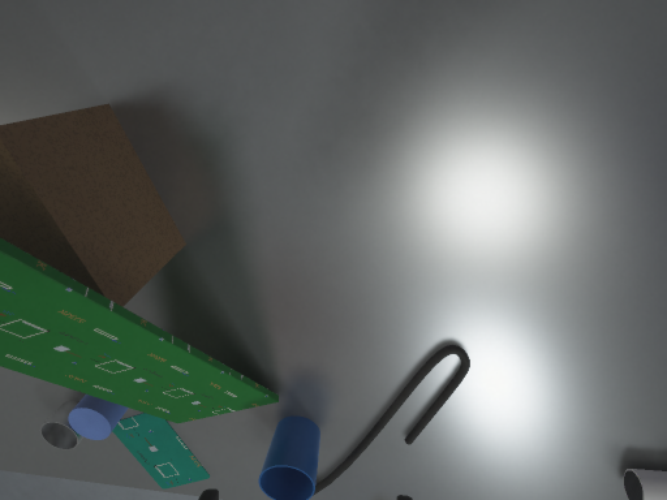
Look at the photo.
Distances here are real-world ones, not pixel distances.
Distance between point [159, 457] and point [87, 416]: 8.3 centimeters
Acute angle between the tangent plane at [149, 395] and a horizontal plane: 31 degrees
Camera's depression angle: 64 degrees
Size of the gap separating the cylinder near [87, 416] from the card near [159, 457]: 0.6 centimeters
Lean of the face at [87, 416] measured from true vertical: 89 degrees
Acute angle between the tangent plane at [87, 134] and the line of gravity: 0 degrees
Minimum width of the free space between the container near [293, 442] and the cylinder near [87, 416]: 12.2 centimeters
